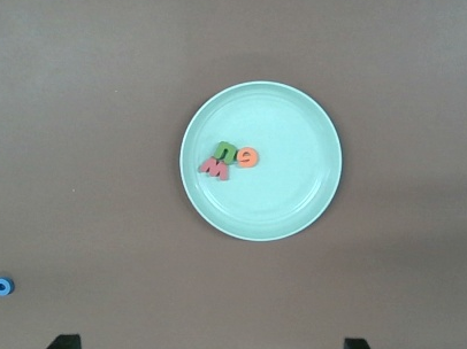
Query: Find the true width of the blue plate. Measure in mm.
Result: The blue plate: about 198 mm.
